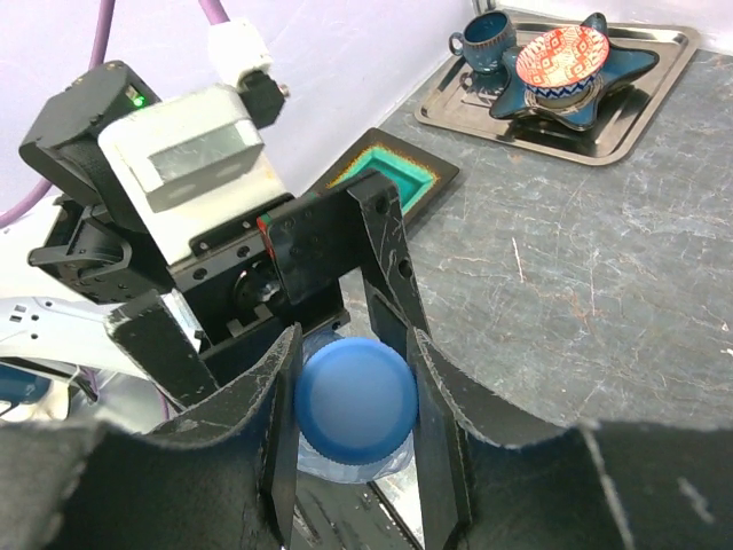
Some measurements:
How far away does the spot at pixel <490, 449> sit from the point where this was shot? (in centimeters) 5.1 centimeters
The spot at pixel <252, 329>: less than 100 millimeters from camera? no
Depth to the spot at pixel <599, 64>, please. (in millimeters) 577 millimeters
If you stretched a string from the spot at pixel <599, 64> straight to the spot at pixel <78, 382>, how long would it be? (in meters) 0.937 meters
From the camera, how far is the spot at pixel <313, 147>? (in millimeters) 829 millimeters
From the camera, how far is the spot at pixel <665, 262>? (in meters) 0.489 meters
